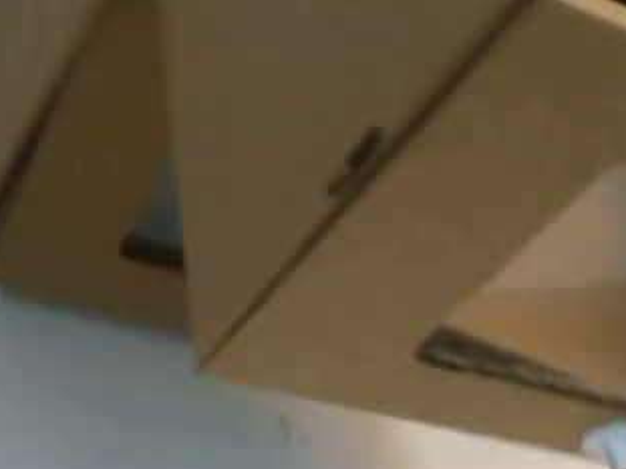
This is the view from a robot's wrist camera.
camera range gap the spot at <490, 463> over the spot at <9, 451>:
0.120 m.
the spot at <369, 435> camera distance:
0.441 m.
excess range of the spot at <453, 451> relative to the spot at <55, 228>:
0.086 m.
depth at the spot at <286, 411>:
0.427 m.
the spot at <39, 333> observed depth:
0.392 m.
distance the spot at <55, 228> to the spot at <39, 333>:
0.039 m.
